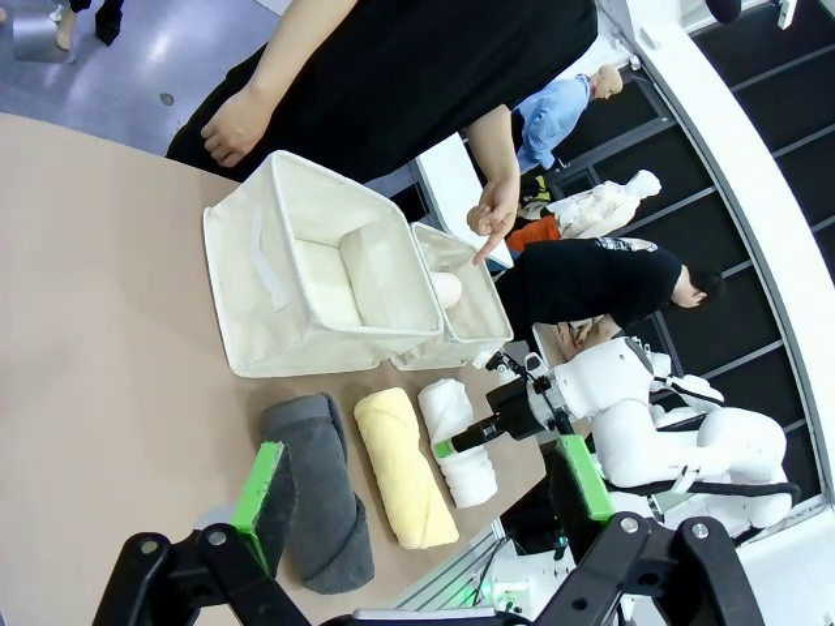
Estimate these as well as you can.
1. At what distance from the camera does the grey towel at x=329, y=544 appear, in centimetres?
About 41.8cm from the camera.
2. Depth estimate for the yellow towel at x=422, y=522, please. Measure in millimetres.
Maybe 563mm.
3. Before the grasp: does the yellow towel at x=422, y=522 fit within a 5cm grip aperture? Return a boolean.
False
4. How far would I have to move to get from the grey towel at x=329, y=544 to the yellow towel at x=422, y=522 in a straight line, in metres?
approx 0.175m
